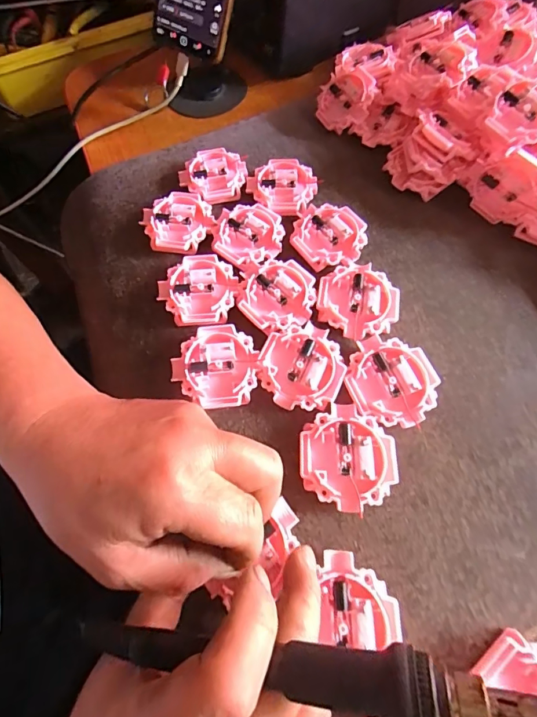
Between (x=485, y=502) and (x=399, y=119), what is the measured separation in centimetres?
29.2

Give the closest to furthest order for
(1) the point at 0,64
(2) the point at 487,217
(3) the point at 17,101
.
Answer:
(2) the point at 487,217 → (1) the point at 0,64 → (3) the point at 17,101

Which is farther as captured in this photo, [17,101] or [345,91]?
[17,101]

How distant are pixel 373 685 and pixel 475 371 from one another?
0.18 m

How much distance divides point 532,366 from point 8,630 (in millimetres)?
357

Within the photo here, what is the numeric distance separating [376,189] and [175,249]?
0.17m

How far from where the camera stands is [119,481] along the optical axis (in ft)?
0.59

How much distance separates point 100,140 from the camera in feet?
1.15

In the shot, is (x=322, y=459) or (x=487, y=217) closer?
(x=322, y=459)

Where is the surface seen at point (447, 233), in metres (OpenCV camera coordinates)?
(0.137, -0.100, 0.311)

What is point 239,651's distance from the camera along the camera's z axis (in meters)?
0.16

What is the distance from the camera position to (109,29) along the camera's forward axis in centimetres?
39.2

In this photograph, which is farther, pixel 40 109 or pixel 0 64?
pixel 40 109

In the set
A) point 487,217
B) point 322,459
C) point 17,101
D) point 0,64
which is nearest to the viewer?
point 322,459

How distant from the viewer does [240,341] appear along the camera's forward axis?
10.51 inches

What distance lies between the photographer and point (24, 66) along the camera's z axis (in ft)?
1.27

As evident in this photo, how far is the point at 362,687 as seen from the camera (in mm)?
166

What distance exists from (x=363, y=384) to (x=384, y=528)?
78mm

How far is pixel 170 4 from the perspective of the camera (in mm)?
291

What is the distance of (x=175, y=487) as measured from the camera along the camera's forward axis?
17.9cm

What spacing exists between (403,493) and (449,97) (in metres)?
0.29

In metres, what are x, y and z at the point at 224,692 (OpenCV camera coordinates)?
(-0.016, 0.106, 0.157)

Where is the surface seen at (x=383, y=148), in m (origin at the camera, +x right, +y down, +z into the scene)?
(0.098, -0.184, 0.331)
